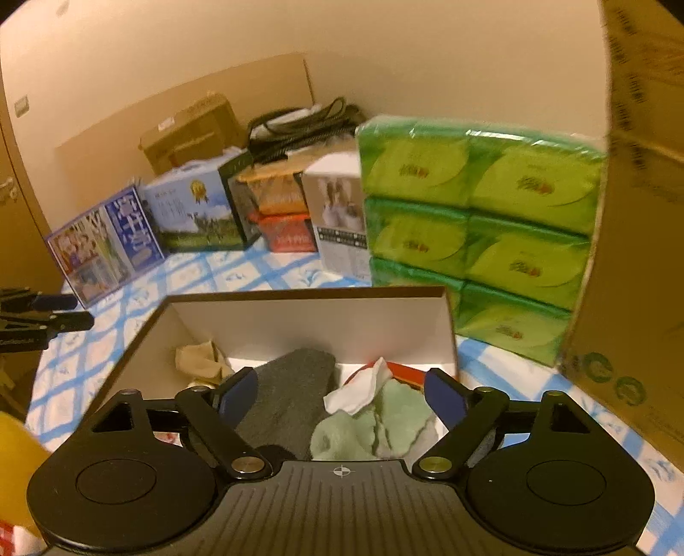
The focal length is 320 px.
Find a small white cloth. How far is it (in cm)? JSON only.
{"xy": [358, 390], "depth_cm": 29.8}
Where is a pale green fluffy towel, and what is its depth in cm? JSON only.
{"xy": [375, 421], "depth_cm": 27.3}
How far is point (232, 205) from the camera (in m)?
0.638
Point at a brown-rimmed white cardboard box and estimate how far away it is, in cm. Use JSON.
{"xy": [308, 319], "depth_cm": 34.9}
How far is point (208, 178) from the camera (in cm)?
60.1
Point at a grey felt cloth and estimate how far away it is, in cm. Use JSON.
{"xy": [290, 393], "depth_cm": 31.4}
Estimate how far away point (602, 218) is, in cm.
19.4
